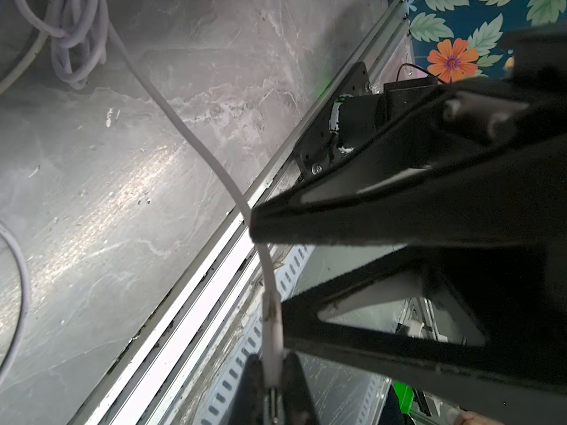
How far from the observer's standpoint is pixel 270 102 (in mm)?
319

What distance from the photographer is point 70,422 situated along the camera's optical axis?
21.6cm

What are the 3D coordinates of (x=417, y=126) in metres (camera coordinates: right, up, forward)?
(0.041, 0.025, 0.097)

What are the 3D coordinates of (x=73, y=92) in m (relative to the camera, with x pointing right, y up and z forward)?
(-0.127, 0.069, 0.186)

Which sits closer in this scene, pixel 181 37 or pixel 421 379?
pixel 421 379

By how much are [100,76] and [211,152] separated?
0.097 metres

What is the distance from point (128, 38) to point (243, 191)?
0.149 m

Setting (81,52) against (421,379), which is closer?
(421,379)

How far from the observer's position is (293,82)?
0.343m

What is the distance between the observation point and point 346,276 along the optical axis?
0.377ft

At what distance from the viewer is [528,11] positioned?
0.481 meters

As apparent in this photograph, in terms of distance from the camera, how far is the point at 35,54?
0.169 metres

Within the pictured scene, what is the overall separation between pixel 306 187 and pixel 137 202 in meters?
0.177

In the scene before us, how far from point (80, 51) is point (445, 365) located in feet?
0.761

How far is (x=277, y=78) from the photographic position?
324 millimetres

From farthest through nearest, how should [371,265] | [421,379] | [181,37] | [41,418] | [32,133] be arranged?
[181,37], [41,418], [32,133], [371,265], [421,379]

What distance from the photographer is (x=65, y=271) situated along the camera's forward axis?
0.197 metres
